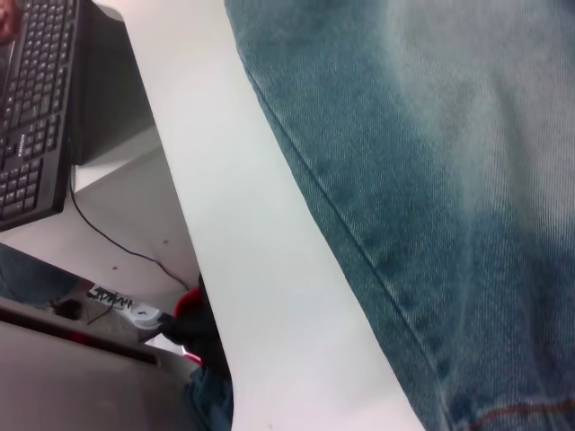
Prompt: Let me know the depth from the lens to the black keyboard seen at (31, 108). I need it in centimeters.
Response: approximately 82.1 cm

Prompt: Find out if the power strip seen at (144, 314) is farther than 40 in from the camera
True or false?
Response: true

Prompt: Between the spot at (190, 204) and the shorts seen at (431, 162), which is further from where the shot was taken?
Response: the spot at (190, 204)

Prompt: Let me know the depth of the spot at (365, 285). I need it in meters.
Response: approximately 0.255 m

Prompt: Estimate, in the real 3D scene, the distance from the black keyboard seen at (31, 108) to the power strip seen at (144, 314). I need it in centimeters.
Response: approximately 57.3 cm

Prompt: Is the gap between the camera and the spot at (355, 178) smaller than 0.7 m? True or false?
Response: true

